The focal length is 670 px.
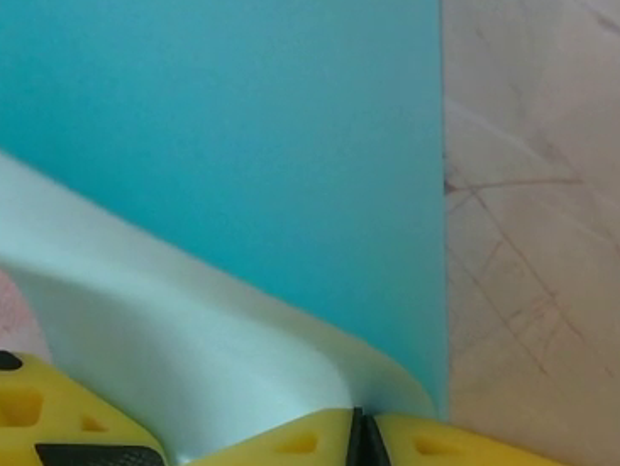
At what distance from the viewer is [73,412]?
0.431 ft

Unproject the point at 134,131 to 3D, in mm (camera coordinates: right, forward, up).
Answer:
(-24, 94, 14)

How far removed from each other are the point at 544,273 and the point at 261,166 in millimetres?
36

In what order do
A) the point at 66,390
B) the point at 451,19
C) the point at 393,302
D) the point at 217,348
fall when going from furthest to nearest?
the point at 66,390 > the point at 217,348 > the point at 393,302 > the point at 451,19

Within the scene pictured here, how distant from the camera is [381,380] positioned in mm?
88

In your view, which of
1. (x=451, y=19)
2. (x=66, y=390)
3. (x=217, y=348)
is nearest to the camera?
(x=451, y=19)

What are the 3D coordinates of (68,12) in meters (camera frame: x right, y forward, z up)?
(-0.033, 0.090, 0.030)

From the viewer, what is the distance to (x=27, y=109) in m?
0.107

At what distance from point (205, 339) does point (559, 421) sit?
5.8cm

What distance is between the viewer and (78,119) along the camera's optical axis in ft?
0.329

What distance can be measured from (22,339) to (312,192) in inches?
4.29

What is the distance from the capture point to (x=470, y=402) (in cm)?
8.0

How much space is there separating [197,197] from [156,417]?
0.197 ft

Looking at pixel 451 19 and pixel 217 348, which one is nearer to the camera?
pixel 451 19

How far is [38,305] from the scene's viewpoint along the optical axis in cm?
14.4

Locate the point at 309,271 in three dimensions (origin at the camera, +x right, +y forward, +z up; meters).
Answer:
(0.000, 0.086, -0.005)

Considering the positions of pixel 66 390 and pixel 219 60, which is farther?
pixel 66 390

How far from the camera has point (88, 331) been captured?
0.135 metres

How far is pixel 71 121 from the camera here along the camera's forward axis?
102 mm

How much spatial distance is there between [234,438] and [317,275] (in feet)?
0.158

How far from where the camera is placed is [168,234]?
0.100m

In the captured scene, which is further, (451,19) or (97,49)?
(97,49)
